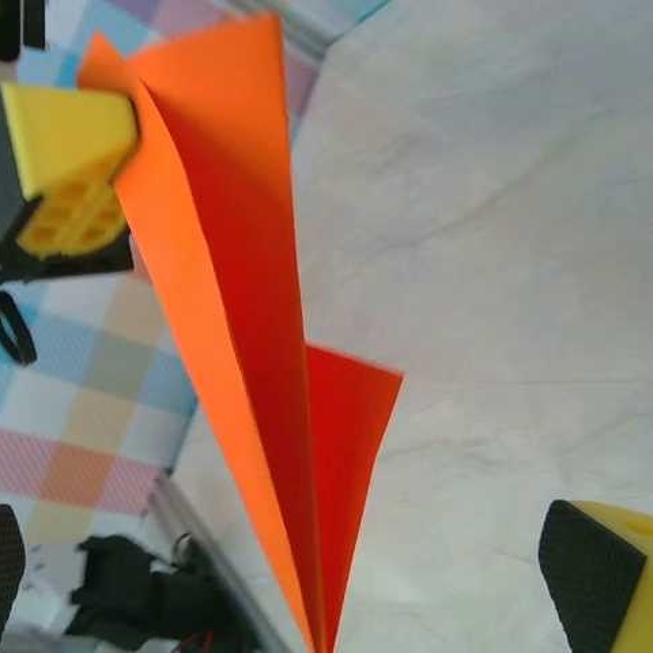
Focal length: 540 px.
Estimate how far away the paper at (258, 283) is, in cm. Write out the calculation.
Real size ≈ 15.6 cm
Opposite edges: (175, 41), (352, 552)
Apparent size = sqrt((352 - 175)^2 + (552 - 41)^2) = 541 px
Distance = focal length * real size / apparent size = 540 * 15.6 / 541 = 15.6 cm
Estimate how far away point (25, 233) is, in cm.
17.4
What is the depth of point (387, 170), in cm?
54.9
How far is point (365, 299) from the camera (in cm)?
50.3
